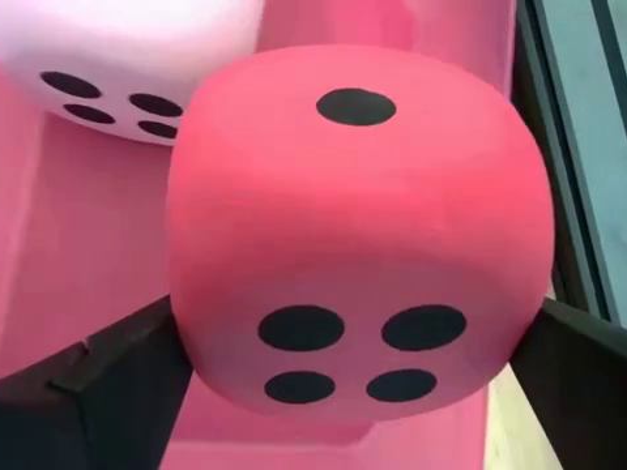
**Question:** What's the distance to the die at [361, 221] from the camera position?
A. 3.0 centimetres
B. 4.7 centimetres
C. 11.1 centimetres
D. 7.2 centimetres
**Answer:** D

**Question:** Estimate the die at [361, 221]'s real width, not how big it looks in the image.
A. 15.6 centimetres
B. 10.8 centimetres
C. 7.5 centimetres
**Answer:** C

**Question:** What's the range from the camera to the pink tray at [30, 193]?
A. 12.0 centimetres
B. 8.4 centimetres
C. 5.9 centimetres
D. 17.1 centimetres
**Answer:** D

